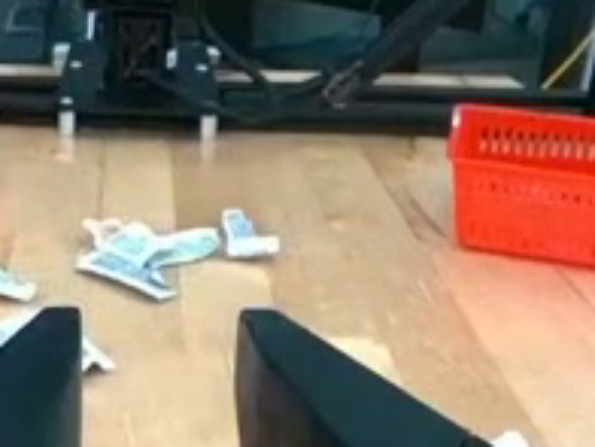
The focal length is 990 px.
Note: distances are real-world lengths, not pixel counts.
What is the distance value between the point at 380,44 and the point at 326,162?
10.4cm

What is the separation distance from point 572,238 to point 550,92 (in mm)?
292

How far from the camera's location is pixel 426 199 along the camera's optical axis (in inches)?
26.14

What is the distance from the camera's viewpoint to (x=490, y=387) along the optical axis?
0.462 m

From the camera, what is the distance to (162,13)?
725mm

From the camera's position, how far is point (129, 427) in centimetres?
39.9

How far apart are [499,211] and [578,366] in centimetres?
11.5

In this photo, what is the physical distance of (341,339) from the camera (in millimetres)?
487

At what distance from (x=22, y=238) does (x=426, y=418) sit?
49.4cm

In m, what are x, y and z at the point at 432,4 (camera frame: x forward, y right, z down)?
(0.739, 0.093, -0.158)

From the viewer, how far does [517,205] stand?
1.881 ft

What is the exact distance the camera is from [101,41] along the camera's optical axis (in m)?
0.738

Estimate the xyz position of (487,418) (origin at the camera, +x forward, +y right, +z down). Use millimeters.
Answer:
(438, 75, 80)

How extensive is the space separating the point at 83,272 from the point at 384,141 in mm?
315

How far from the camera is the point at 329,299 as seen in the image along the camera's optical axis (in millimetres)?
522

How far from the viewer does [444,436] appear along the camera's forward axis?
7.9 cm

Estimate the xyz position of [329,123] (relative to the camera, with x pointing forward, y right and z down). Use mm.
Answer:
(772, 21, -77)
